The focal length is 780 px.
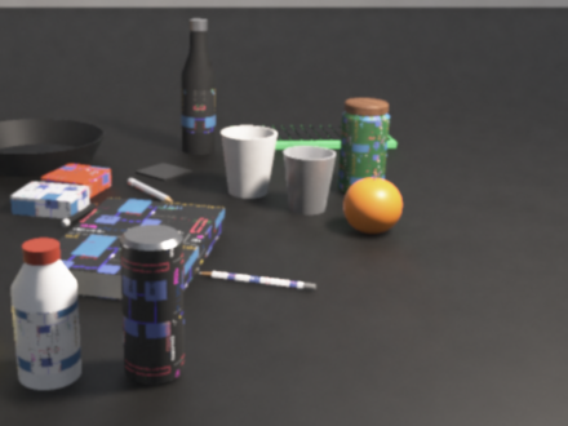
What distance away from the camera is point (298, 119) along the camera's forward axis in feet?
5.515

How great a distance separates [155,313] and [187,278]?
0.220 meters

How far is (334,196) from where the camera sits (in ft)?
3.921

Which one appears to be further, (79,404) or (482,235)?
(482,235)

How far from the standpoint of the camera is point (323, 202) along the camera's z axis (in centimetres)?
111.7

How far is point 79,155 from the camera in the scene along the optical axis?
1254mm

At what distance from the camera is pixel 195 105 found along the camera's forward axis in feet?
4.456

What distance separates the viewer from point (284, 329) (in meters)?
0.790

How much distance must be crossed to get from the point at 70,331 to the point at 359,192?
1.550ft

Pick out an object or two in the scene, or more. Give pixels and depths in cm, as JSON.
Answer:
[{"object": "bottle", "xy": [45, 318], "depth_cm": 64.7}, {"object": "box", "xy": [80, 177], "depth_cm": 114.8}, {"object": "cup", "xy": [307, 177], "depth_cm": 108.8}]

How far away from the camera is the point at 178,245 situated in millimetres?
651

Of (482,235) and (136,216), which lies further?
(482,235)

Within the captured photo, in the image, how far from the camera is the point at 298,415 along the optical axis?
0.651 meters

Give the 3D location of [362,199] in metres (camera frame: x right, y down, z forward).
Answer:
(0.101, -0.018, 1.018)

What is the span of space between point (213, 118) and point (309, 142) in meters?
0.185

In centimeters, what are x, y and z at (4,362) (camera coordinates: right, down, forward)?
(-25.5, 13.6, 70.9)

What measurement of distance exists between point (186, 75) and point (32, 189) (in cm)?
37.6

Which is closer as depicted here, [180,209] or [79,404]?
[79,404]
